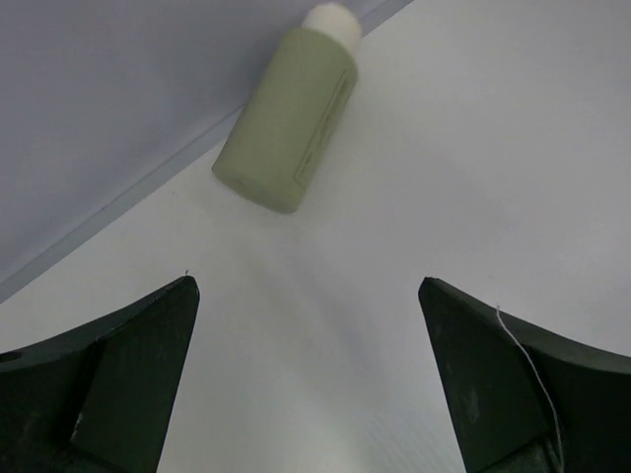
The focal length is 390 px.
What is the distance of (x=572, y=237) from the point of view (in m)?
0.275

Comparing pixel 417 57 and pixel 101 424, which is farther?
pixel 417 57

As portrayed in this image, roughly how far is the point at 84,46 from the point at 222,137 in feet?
0.426

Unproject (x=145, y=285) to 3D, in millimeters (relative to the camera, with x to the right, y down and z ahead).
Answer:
(-142, 37, 316)

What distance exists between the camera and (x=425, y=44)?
1.078 feet

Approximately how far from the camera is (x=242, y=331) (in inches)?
11.62

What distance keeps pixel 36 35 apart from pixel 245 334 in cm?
22.5

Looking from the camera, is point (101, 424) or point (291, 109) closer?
point (101, 424)

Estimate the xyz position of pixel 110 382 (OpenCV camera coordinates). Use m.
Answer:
(-0.047, 0.032, 0.086)

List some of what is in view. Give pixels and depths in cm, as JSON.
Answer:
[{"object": "back wall", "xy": [108, 89], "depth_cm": 25.5}, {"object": "white table", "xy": [414, 177], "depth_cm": 30.3}, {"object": "pale sage-green bottle", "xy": [286, 118], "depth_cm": 25.8}]

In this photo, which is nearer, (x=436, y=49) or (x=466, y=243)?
(x=466, y=243)

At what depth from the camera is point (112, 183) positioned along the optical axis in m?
0.326

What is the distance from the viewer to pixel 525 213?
28.4cm

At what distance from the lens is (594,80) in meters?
0.299

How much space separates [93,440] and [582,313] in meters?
0.294

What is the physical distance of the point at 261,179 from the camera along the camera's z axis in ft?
0.835

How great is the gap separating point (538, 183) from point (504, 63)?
10.7 centimetres

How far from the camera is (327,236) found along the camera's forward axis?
30.2cm
